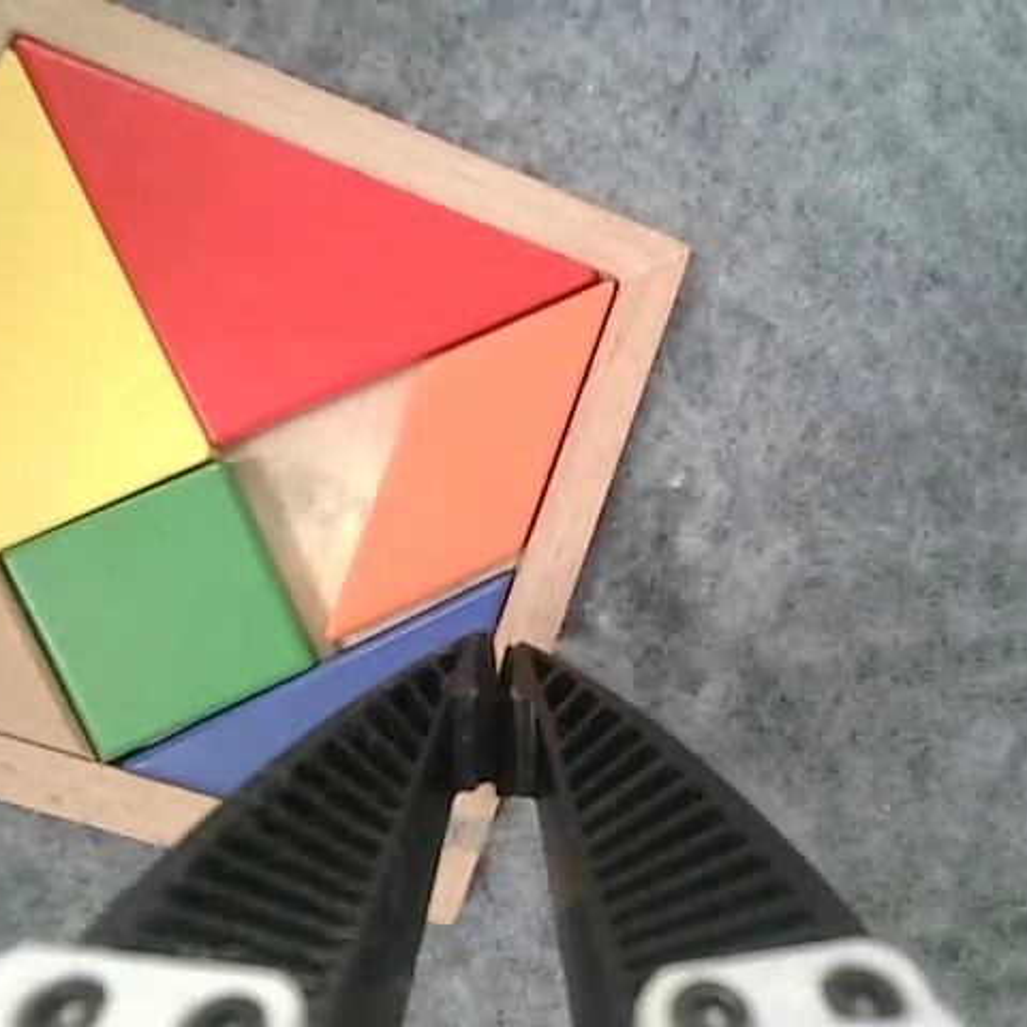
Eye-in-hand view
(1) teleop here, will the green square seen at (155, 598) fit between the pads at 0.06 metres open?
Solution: yes
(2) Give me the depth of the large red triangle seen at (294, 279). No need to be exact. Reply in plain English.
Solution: In this image, the depth of the large red triangle seen at (294, 279) is roughly 0.15 metres.
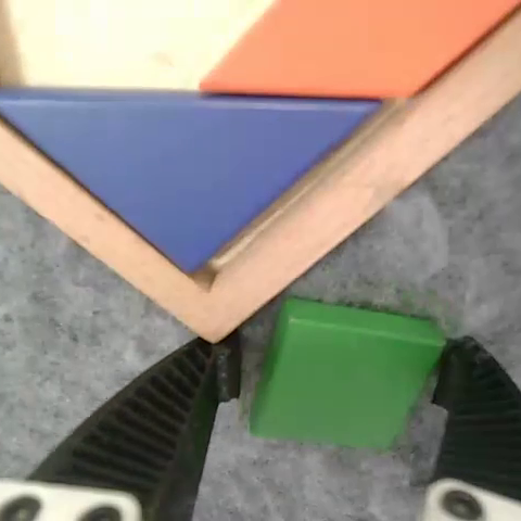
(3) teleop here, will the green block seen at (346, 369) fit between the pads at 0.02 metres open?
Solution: no
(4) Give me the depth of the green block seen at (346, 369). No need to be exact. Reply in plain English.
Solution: In this image, the depth of the green block seen at (346, 369) is roughly 0.11 metres.
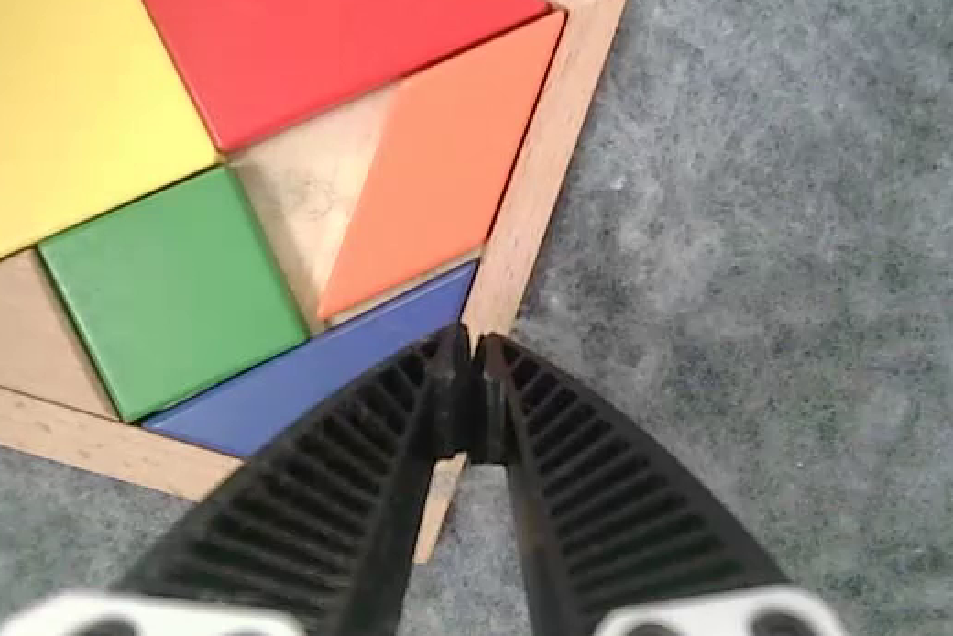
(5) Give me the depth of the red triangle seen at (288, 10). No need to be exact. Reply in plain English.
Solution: In this image, the depth of the red triangle seen at (288, 10) is roughly 0.15 metres.
